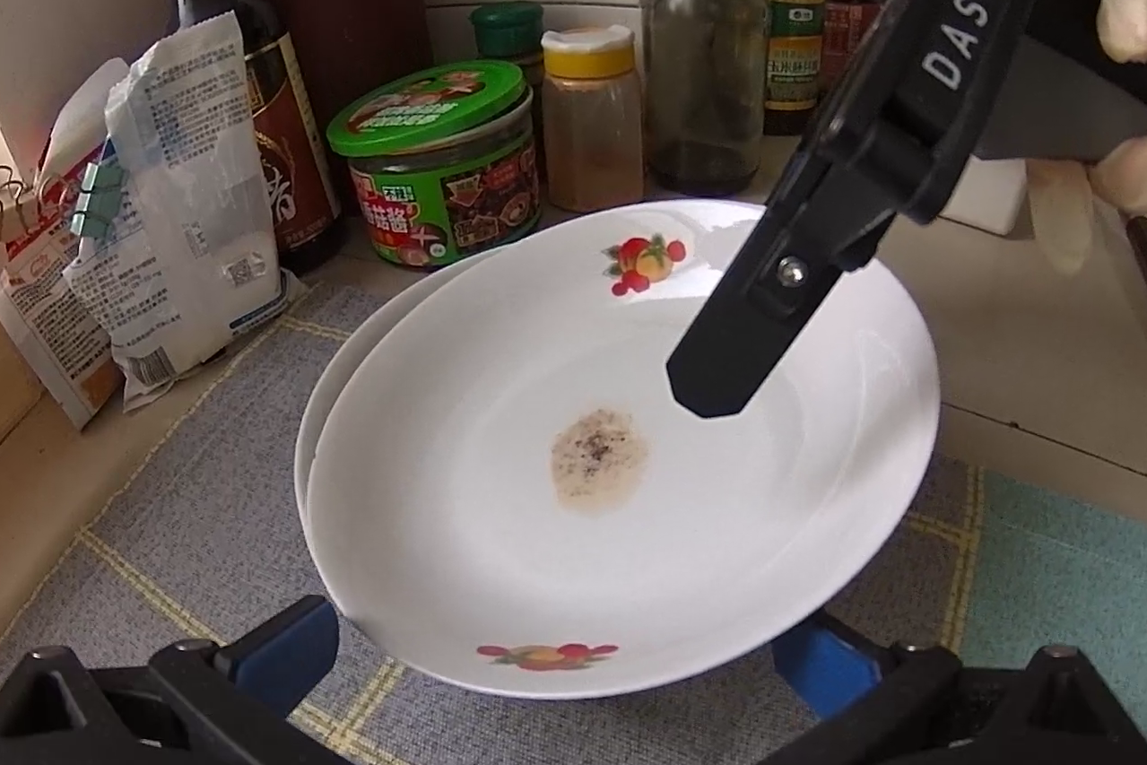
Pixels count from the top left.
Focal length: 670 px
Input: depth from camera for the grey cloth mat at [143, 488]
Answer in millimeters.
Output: approximately 247 mm
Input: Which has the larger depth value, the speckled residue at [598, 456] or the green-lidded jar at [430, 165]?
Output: the green-lidded jar
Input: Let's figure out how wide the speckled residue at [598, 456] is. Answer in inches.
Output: approximately 1.1 in
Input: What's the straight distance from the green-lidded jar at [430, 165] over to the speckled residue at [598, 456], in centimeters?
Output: approximately 17.2 cm
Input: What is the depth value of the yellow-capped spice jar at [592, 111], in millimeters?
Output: approximately 310 mm
